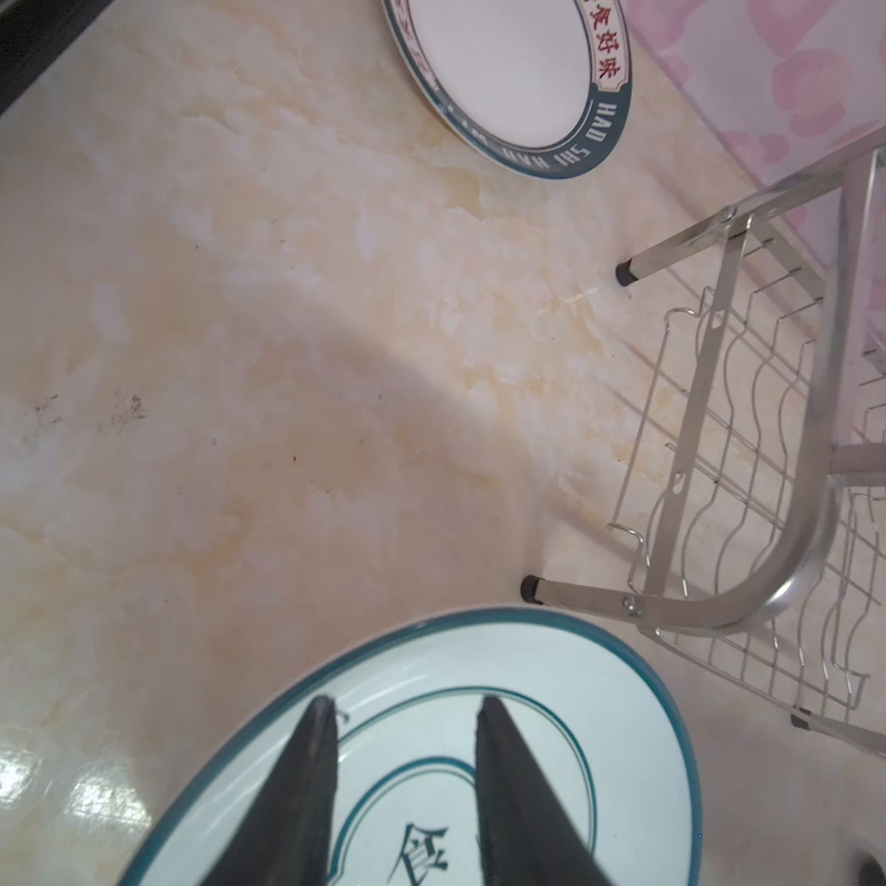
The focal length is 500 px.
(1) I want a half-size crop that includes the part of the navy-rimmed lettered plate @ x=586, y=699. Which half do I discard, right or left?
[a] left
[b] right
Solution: a
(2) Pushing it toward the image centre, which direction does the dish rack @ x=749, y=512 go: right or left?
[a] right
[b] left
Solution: b
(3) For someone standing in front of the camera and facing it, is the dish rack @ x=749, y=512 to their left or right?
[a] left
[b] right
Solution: a
